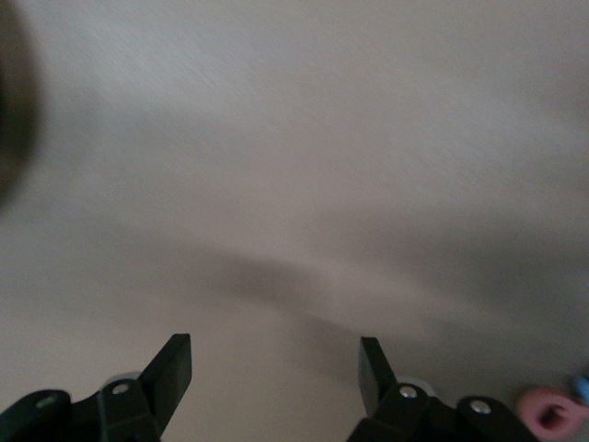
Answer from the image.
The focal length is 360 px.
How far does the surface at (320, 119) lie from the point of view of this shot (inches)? 8.1
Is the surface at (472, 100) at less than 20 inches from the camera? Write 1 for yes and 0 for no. 1
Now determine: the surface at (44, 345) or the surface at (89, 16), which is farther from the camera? surface at (44, 345)
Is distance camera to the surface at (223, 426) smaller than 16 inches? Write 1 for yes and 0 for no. 1
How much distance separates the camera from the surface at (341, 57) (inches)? 7.8
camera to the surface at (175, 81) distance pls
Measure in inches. 8.1
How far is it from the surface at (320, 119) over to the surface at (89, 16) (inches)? 5.7
